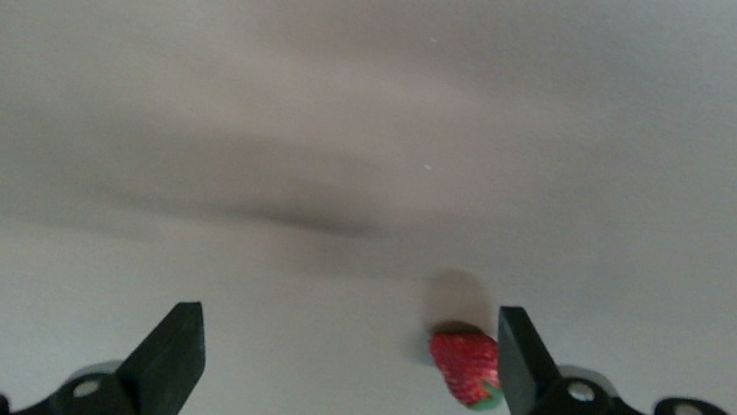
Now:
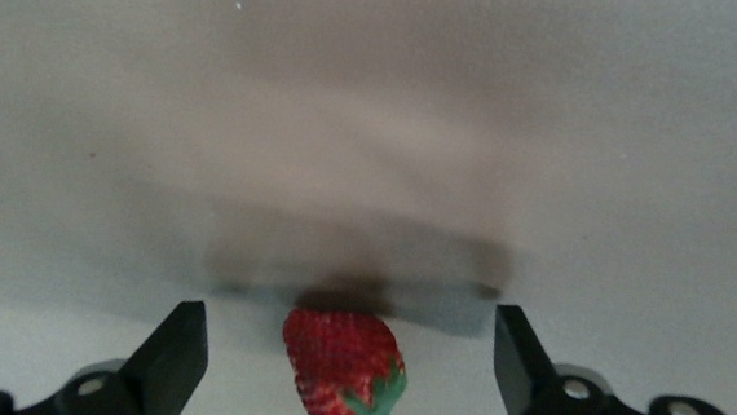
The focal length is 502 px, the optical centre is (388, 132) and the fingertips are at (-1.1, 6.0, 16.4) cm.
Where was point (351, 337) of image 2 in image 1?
[481, 349]
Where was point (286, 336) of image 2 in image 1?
[433, 351]
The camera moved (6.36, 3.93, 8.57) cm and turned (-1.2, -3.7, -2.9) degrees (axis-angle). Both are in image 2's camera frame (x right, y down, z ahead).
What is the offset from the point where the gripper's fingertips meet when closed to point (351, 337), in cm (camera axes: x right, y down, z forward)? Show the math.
Same point in image 1: (481, 349)
Lens distortion: small
Corrected for the turn = (481, 349) rotated by (1.2, 3.7, 2.9) degrees = (503, 345)
Shift in x = 503 - 351 = 152 px
Pixels from centre = 503 - 388 = 115 px
Depth = (focal length * move right - pixels from centre * move ahead) / shift = (502 * 6.36 - 115 * 8.57) / 152 = (3192.72 - 985.55) / 152 = 2207.17 / 152 = 14.5 cm
Right of the camera = (x - centre x) * depth / focal length = (351 - 388) * 14.5 / 502 = -1.1 cm
Down from the camera = (y - centre y) * depth / focal length = (337 - 132) * 14.5 / 502 = 5.9 cm
Offset = (right, down, depth) - fingertips = (-1.1, 5.9, 14.5) - (-1.1, 6.0, 16.4) = (0.0, -0.1, -1.9) cm
Would closing now pinch that exact spot? yes
